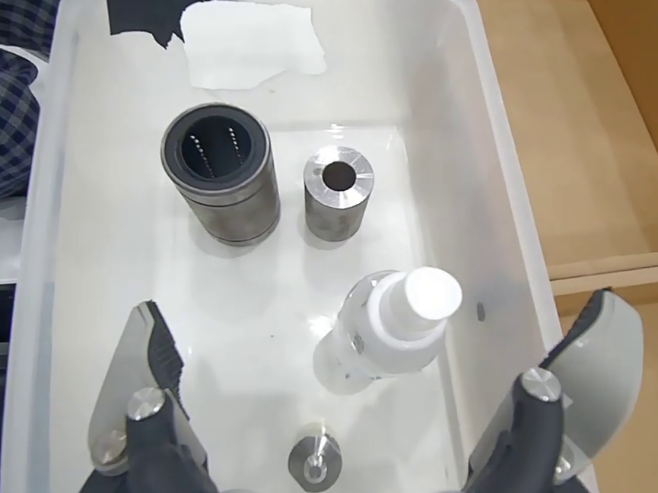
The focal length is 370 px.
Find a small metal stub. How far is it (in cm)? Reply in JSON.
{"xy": [313, 463], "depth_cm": 16.1}
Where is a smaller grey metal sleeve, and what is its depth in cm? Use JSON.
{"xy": [338, 193], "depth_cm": 19.4}
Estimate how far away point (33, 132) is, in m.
0.397
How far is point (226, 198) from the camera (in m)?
0.172
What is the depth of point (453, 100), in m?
0.195
